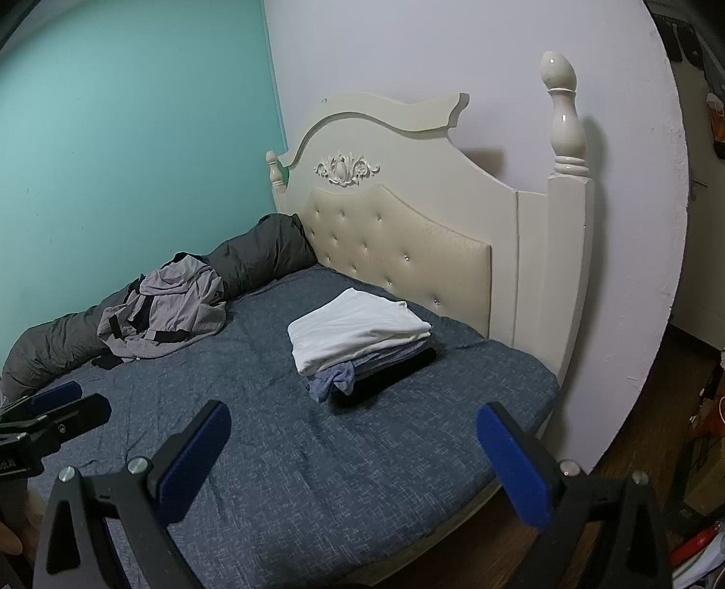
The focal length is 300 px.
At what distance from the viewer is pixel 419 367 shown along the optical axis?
58.5 centimetres

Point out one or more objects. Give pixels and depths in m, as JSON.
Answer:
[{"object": "blue bed", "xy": [283, 451], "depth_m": 0.472}, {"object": "dark grey rolled duvet", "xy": [259, 258], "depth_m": 1.171}, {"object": "cream padded headboard", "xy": [403, 239], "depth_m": 0.770}]

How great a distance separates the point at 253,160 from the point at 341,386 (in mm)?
1371

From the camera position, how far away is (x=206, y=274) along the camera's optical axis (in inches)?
42.45

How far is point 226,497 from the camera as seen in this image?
0.378m

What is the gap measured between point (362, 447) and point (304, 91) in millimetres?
1365

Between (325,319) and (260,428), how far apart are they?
307mm

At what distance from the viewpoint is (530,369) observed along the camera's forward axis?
1.579ft

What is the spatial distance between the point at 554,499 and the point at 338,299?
745 millimetres

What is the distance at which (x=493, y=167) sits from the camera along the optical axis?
558mm

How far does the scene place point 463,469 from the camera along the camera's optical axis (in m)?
0.369

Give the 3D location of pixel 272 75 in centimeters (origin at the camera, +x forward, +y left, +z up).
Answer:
(125.6, 48.1, 124.3)

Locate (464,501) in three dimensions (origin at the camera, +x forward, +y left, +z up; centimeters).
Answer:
(33.6, -15.5, -30.1)

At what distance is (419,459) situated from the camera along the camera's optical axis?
1.325 feet

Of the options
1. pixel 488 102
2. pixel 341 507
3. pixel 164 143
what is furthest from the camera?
pixel 164 143

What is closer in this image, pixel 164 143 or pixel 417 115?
pixel 417 115

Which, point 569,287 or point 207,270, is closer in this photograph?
point 569,287

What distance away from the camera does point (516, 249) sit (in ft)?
1.642
